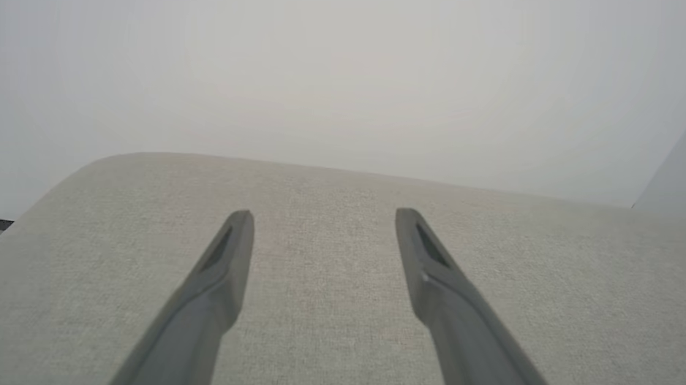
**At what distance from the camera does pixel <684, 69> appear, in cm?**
~59.9 centimetres

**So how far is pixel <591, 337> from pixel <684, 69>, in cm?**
~60.2 centimetres

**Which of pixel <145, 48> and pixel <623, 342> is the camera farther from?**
pixel <145, 48>

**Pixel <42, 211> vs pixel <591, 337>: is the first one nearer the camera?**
nope

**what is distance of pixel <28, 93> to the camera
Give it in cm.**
~58.5 centimetres

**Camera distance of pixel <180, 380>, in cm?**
~6.6 centimetres

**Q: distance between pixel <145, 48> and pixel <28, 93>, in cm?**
~24.8 centimetres

